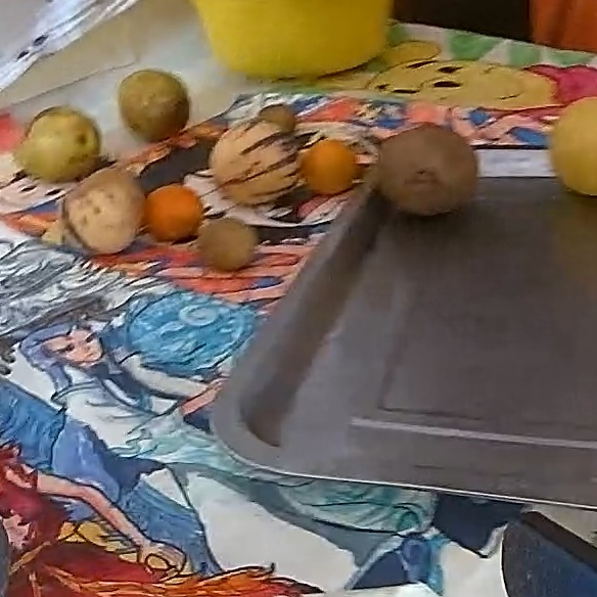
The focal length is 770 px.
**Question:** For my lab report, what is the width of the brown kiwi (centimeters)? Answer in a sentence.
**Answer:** That'd be about 5.5 cm.

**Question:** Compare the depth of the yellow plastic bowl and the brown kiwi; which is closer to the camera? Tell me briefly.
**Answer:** Looks like the brown kiwi.

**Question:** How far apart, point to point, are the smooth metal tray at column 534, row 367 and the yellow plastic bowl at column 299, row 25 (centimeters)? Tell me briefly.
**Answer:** Close to 42.2 cm.

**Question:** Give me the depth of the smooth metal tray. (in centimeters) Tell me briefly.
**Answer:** Estimated at 28.1 cm.

